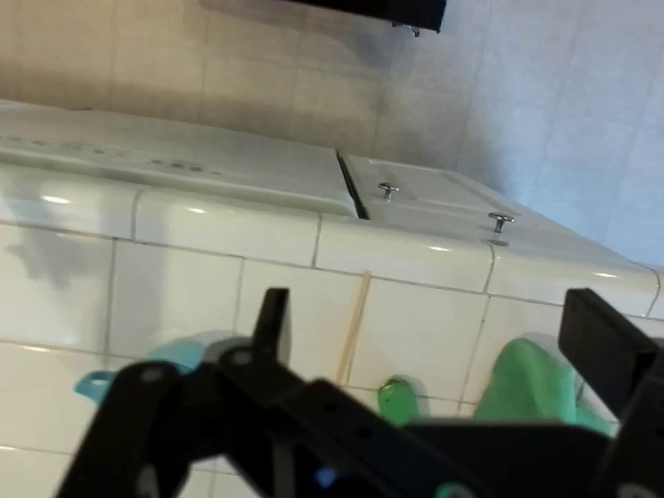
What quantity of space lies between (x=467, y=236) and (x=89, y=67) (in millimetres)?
1148

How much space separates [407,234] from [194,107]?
0.997 meters

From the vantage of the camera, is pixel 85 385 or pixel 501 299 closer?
pixel 85 385

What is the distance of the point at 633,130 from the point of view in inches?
52.46

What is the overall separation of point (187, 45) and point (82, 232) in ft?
3.135

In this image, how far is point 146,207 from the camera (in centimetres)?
43.4

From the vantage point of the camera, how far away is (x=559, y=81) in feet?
4.248

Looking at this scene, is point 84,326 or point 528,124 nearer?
point 84,326

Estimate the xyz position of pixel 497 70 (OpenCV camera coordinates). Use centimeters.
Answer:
(41.9, -45.1, 128.4)

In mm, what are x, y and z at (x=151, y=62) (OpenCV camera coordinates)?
(-445, -461, 1258)

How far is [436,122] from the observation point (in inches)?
51.77

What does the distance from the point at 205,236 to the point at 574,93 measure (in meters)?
1.196

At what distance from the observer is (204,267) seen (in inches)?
17.64

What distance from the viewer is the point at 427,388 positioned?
1.585 ft

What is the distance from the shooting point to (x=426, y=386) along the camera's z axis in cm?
48.3

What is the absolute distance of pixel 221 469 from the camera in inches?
19.76

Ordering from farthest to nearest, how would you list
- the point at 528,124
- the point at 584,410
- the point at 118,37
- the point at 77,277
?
the point at 528,124, the point at 118,37, the point at 584,410, the point at 77,277

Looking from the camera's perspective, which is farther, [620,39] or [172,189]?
[620,39]

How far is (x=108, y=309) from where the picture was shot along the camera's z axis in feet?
1.497

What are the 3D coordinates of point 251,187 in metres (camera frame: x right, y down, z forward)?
(-0.082, -0.063, 0.515)

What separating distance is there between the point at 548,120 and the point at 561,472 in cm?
139.5

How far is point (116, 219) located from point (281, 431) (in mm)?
389

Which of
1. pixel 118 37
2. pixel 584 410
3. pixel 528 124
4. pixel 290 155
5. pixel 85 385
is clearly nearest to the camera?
pixel 85 385
